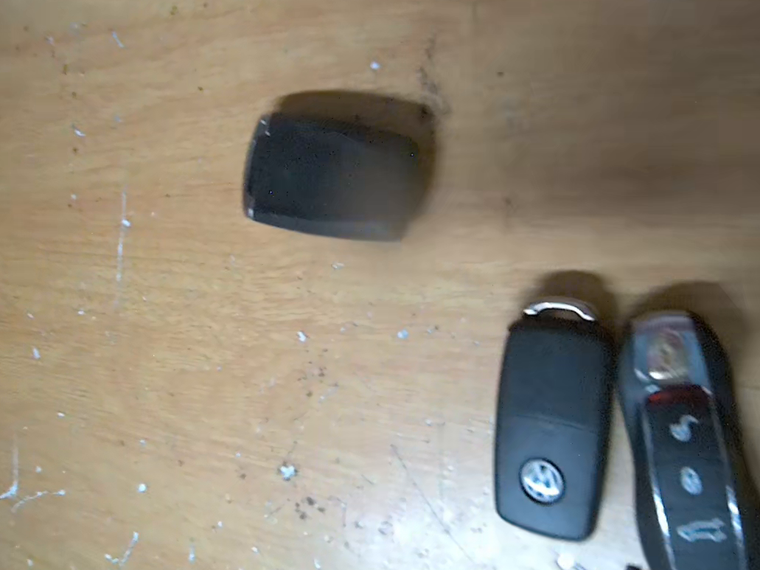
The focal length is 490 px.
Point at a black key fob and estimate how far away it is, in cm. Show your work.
Pixel: (558, 360)
Endpoints: (542, 534), (564, 299)
Apparent size = √((564 − 542)² + (534 − 299)²) = 236 px
Real size ≈ 6.8 cm
Depth = focal length × real size / apparent size = 490 × 6.8 / 236 = 14.1 cm
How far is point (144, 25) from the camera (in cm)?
22.7
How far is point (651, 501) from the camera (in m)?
0.135
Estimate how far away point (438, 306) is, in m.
0.177
